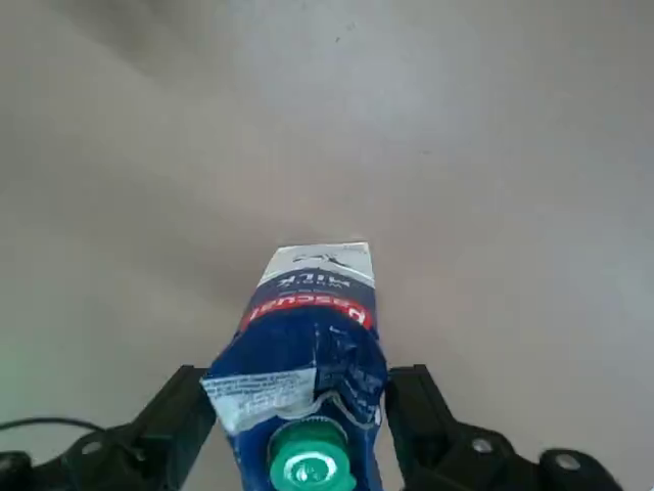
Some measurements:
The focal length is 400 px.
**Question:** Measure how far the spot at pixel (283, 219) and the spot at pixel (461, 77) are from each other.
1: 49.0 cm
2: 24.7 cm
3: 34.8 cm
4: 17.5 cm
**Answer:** 4: 17.5 cm

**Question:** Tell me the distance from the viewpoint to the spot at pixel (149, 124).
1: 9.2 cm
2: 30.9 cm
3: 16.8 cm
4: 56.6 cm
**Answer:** 2: 30.9 cm

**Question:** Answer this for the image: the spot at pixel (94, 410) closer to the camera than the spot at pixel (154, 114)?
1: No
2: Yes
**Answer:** 1: No

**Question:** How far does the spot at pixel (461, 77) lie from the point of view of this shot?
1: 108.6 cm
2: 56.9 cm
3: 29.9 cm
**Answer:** 3: 29.9 cm

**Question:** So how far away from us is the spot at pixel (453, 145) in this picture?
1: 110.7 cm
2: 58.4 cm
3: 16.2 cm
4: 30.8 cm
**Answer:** 4: 30.8 cm

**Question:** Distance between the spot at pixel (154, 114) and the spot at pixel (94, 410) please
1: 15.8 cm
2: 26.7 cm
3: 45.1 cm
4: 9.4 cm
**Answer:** 2: 26.7 cm

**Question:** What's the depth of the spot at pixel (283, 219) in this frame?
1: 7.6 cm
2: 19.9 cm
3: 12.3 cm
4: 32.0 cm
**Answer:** 4: 32.0 cm

